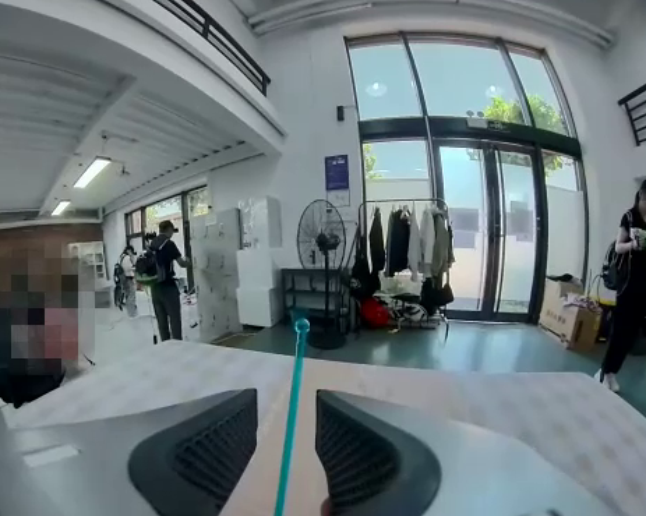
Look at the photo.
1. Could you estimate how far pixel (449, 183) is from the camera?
From where the picture was taken, pixel (449, 183) is about 8.5 ft away.
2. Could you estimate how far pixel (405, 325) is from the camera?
From where the picture was taken, pixel (405, 325) is about 8.0 ft away.
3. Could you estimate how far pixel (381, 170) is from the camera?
From where the picture was taken, pixel (381, 170) is about 9.0 ft away.
